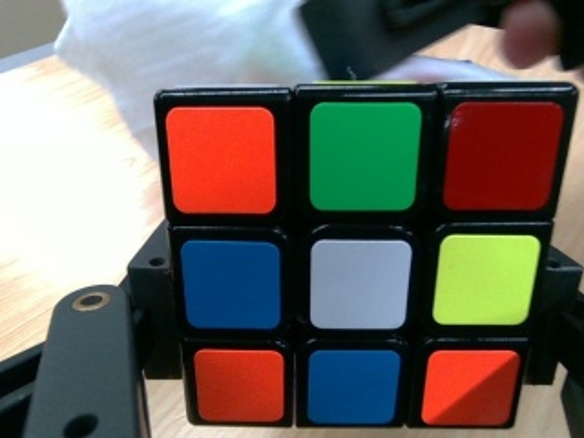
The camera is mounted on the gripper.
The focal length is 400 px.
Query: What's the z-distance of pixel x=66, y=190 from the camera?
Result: roughly 258 mm
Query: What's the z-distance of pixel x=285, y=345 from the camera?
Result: roughly 74 mm
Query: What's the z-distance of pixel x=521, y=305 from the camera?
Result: roughly 69 mm
